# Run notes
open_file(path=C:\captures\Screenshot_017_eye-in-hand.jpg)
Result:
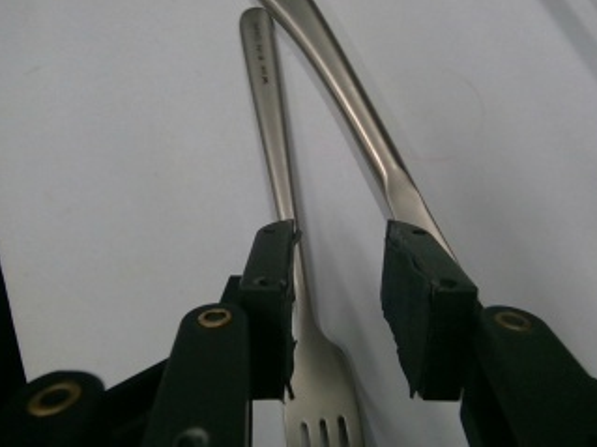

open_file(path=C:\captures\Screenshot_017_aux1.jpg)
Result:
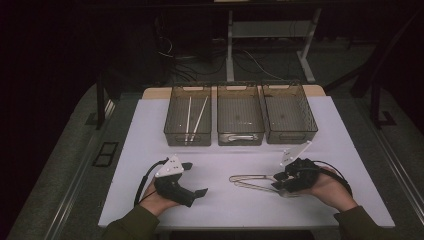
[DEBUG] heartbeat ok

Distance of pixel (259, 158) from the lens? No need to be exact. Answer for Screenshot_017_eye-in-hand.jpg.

0.15 m

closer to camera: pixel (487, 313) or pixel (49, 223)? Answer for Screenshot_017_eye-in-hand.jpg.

pixel (487, 313)

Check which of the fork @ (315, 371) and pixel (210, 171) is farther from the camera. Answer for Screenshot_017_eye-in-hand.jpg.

pixel (210, 171)

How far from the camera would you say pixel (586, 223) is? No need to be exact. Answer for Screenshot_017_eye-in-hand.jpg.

0.14 m

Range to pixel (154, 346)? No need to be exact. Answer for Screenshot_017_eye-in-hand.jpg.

0.14 m

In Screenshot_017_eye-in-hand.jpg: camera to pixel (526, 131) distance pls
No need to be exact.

0.15 m

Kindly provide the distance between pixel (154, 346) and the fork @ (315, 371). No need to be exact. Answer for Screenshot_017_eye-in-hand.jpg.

0.05 m

